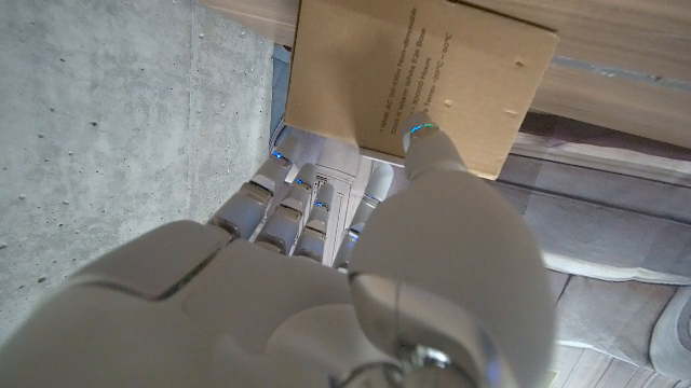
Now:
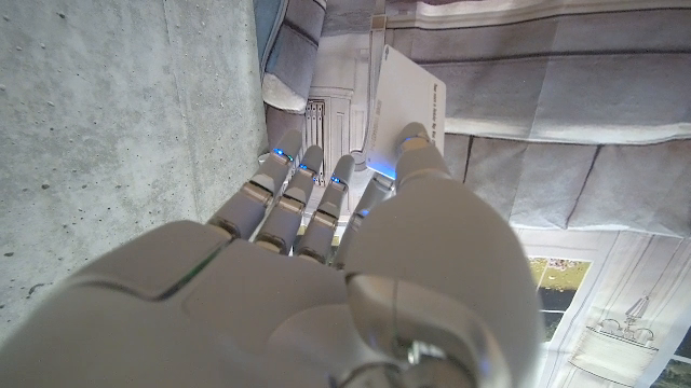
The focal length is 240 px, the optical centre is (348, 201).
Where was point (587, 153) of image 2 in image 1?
[560, 279]
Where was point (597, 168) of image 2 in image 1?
[567, 293]
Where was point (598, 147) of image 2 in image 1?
[569, 276]
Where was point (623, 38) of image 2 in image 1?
[594, 190]
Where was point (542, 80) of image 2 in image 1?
[525, 208]
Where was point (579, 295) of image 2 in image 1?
out of view
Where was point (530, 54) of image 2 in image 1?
[516, 183]
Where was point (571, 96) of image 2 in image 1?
[549, 228]
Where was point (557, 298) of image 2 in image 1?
out of view
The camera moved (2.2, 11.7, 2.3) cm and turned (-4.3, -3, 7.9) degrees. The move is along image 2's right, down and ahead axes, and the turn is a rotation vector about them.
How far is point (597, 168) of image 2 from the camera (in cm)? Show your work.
Match in image 1: (567, 293)
Lens distortion: small, but non-square pixels can throw off triangulation
Estimated depth ≈ 40.8 cm
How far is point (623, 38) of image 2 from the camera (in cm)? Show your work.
Match in image 1: (594, 190)
Lens distortion: small, but non-square pixels can throw off triangulation
Estimated depth ≈ 35.2 cm
